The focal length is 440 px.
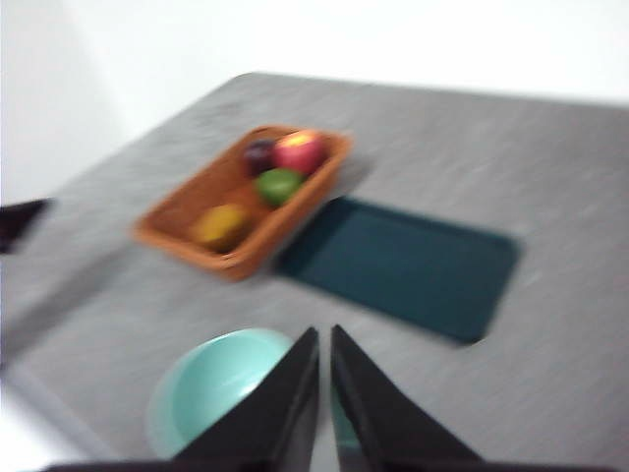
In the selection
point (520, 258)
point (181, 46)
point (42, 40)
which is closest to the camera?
point (520, 258)

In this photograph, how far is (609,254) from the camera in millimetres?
496

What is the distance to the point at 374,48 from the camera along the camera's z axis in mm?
881

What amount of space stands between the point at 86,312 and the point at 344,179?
402mm

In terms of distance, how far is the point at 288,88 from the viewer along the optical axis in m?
0.984

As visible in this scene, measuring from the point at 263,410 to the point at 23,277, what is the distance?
27.71 inches

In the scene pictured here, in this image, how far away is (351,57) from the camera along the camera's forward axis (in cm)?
92.1

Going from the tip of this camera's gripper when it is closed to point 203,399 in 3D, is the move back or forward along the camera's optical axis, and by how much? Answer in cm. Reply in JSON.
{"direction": "forward", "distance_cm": 29.5}

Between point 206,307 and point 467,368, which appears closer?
point 467,368

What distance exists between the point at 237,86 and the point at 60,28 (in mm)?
647

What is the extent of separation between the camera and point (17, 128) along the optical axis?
1.307m

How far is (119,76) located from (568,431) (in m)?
1.492

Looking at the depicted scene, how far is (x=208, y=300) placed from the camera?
1.798 ft

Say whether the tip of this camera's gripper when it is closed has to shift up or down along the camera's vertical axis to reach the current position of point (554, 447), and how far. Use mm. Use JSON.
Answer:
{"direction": "down", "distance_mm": 143}

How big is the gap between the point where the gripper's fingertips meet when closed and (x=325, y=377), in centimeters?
33.2

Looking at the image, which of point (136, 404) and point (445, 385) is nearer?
point (445, 385)

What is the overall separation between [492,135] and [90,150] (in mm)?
1319

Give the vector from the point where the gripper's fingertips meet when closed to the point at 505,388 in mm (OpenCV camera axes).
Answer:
(165, 110, 280)

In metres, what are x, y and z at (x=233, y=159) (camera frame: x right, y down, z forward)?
(-0.139, -0.117, 0.694)

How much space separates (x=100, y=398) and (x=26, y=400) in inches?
3.61

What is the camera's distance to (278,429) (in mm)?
75

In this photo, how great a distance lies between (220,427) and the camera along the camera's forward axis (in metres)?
0.075

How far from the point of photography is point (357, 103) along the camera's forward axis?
0.871 m

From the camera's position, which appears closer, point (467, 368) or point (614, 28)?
point (467, 368)

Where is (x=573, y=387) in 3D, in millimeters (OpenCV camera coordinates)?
(221, 135, 393)

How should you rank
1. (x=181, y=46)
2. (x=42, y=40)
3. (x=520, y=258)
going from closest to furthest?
(x=520, y=258), (x=181, y=46), (x=42, y=40)

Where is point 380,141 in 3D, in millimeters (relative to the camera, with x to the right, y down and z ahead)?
(99, -160, 756)
